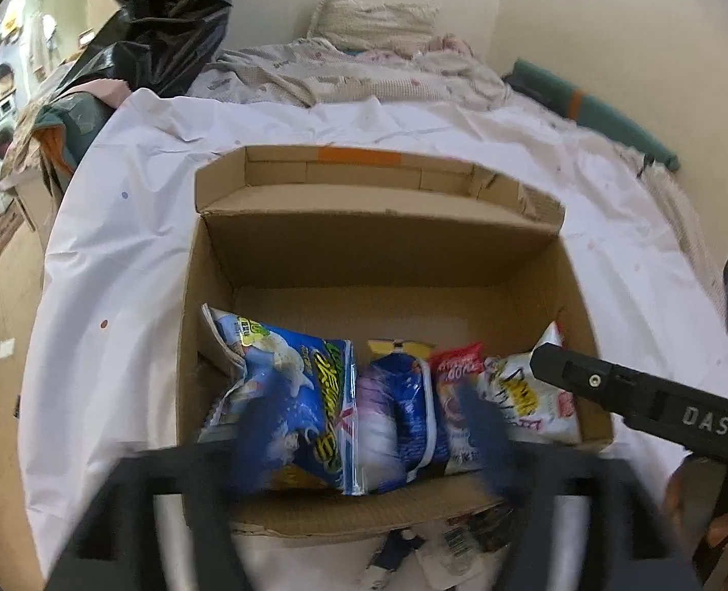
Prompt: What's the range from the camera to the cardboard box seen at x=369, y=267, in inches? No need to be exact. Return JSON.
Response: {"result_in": 10}

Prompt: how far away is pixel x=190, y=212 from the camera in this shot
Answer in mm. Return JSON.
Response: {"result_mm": 355}

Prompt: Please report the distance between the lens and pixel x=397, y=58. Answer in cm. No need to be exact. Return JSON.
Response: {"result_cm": 106}

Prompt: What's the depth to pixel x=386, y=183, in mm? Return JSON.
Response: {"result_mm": 358}

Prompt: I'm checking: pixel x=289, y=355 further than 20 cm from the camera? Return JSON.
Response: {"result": false}

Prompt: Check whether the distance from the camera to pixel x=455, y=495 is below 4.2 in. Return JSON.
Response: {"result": false}

